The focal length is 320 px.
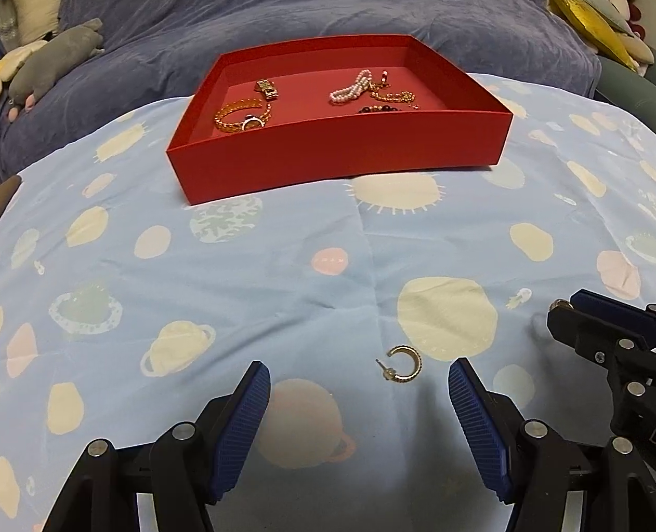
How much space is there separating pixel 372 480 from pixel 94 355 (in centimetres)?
16.5

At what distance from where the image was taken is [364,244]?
18.3 cm

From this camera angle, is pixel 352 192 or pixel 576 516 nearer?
pixel 576 516

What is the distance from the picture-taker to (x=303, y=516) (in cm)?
10.2

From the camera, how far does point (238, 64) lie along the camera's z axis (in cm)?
33.3

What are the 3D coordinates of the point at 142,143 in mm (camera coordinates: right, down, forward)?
(-200, -132, 285)

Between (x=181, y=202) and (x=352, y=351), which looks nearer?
(x=352, y=351)

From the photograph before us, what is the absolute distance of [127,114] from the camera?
0.332 meters

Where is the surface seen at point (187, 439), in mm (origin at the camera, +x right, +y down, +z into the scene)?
(-38, 45, 71)

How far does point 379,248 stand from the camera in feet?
0.598

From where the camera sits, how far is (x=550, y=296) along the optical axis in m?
0.157

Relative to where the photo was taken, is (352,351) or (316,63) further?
(316,63)

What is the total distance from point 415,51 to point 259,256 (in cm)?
32.3

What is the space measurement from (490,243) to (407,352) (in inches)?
3.68

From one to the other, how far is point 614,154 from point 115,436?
534 mm

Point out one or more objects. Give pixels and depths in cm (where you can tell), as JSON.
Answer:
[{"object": "red tray", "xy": [337, 165], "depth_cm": 21.2}, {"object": "pearl strand", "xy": [353, 91]}, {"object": "sheet", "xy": [254, 274], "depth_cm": 17.6}]

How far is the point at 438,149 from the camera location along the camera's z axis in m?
0.208

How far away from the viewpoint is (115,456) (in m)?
0.064
